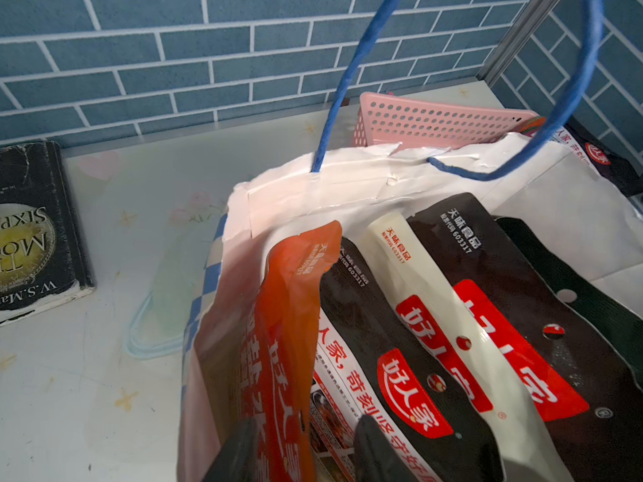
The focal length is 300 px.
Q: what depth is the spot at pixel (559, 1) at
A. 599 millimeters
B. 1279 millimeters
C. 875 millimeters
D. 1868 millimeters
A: A. 599 millimeters
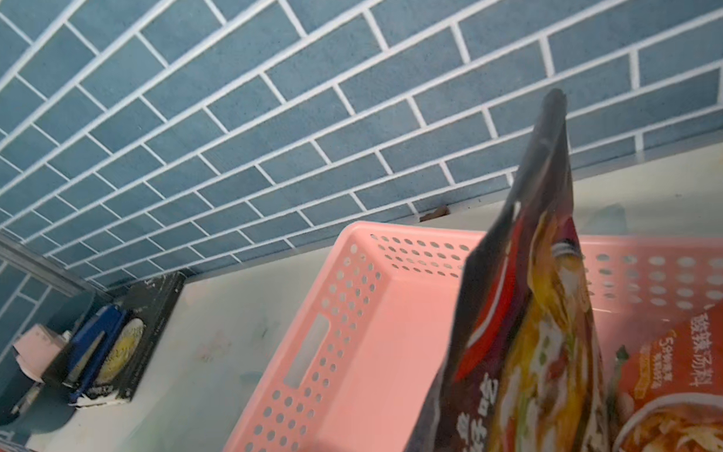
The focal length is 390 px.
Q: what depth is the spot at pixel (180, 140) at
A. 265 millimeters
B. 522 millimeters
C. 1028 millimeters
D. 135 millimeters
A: B. 522 millimeters
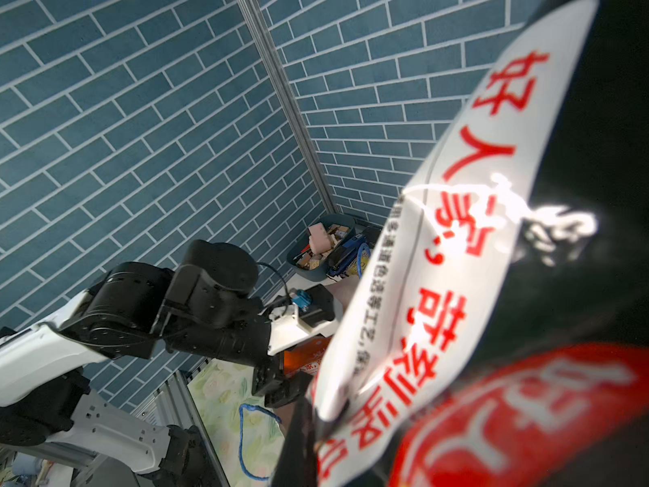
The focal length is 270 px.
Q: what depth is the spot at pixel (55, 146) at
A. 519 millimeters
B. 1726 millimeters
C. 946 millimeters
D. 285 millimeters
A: A. 519 millimeters
